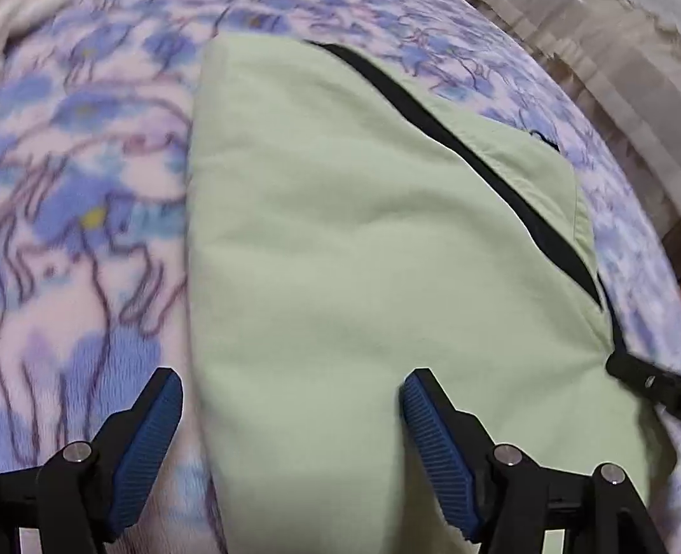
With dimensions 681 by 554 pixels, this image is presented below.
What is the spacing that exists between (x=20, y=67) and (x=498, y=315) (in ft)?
1.171

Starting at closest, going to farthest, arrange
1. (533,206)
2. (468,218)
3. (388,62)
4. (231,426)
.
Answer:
(231,426)
(468,218)
(533,206)
(388,62)

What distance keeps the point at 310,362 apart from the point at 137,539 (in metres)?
0.091

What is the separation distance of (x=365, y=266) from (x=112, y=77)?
0.718 feet

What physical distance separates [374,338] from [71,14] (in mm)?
383

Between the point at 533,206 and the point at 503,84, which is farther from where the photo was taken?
the point at 503,84

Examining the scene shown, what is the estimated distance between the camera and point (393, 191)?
17.1 centimetres

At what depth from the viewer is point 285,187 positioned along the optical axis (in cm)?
15.2

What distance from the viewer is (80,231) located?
0.153 metres

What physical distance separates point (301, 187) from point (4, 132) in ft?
0.620

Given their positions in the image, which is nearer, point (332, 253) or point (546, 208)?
point (332, 253)

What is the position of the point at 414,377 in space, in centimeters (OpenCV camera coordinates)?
(2.3, 3.1, 11.8)

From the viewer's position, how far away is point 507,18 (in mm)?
1047

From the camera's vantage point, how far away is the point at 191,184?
0.489 feet

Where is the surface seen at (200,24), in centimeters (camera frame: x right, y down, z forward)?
(-11.3, -21.8, 27.1)

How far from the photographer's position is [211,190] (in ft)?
0.478

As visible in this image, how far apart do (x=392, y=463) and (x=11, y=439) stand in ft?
0.453

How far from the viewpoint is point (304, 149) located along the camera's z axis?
16.3 centimetres

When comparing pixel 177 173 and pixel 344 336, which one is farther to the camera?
pixel 177 173

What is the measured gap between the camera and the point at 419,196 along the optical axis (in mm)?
176

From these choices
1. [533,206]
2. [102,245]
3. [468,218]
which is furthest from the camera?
[533,206]

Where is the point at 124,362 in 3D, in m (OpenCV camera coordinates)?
(-0.083, 0.034, 0.135)

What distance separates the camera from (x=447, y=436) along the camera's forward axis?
8.8 centimetres
